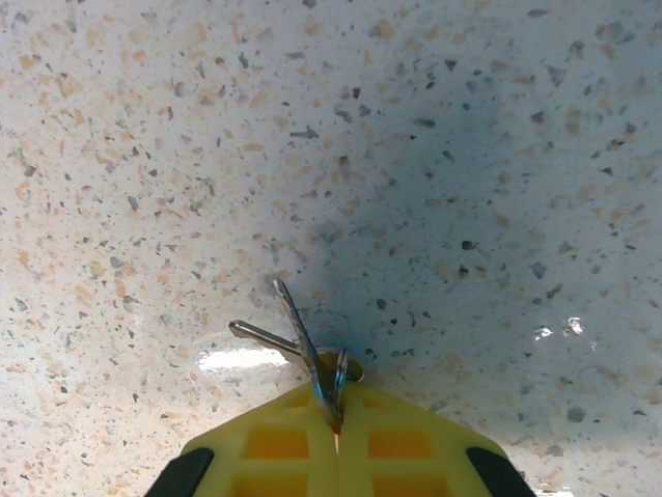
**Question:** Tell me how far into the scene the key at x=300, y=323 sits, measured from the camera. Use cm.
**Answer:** About 8.9 cm

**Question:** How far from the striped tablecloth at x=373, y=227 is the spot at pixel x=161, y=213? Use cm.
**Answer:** I don't see a striped tablecloth.

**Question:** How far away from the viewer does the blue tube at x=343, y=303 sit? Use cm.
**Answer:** This image doesn't seem to have a blue tube in it.

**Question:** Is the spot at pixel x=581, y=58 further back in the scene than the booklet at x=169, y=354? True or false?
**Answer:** This image doesn't seem to have a booklet in it.

